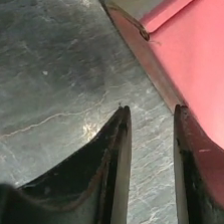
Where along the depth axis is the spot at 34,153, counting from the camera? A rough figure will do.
Roughly 6 inches
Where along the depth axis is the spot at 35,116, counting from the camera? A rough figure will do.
Roughly 6 inches
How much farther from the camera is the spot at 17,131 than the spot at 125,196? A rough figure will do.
Roughly 1 inch
